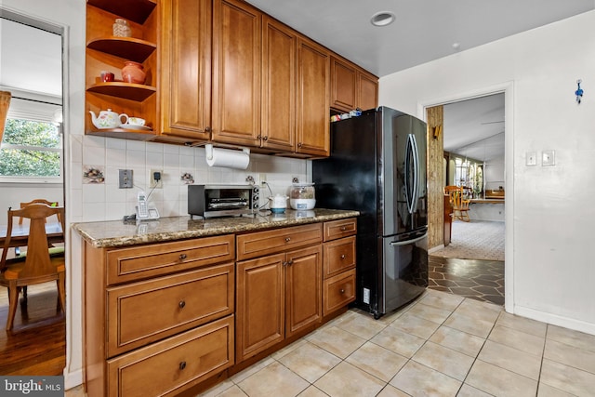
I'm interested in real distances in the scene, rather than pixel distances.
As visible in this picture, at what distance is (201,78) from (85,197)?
983 mm

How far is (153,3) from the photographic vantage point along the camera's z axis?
1.58m

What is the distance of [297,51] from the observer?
231 cm

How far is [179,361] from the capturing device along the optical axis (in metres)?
1.31

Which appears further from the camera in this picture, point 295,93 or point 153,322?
point 295,93

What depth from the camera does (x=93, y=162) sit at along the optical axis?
64.6 inches

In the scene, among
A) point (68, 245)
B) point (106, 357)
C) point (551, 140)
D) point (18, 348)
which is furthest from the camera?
point (551, 140)

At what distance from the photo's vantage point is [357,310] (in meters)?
2.47

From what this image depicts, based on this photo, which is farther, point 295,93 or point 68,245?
point 295,93

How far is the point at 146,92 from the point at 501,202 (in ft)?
32.0

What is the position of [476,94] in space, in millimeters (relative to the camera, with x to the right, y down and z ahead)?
(1695, -986, 2611)

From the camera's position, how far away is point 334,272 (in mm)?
2193

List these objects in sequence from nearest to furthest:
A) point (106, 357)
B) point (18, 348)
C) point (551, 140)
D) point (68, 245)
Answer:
point (106, 357), point (68, 245), point (18, 348), point (551, 140)

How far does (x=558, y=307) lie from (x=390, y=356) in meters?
1.56

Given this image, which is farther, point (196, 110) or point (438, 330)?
point (438, 330)

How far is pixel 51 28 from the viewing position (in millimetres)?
1542

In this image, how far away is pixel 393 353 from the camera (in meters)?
1.82

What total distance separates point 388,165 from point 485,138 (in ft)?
32.2

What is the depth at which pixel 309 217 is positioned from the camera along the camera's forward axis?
6.50ft

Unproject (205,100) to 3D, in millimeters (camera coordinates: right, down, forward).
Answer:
(-581, -619, 1750)

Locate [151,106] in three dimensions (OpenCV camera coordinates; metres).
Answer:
(-0.89, -0.56, 1.67)

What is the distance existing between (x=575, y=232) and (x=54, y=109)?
20.2 ft

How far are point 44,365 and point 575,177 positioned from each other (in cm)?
391
